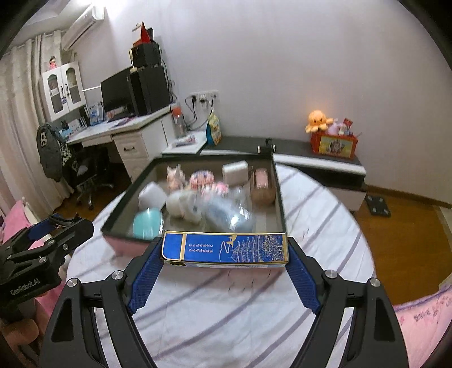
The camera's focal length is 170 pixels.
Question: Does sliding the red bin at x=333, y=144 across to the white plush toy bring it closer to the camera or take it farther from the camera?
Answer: closer

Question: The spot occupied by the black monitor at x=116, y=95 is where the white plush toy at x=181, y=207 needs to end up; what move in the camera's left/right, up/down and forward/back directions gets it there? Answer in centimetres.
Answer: 93.4 to the left, 95.1 up, 94.3 forward

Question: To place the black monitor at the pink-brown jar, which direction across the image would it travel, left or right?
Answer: right

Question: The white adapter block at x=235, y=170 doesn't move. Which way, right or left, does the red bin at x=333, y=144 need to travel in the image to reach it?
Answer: left

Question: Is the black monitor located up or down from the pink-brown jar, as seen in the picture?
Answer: up

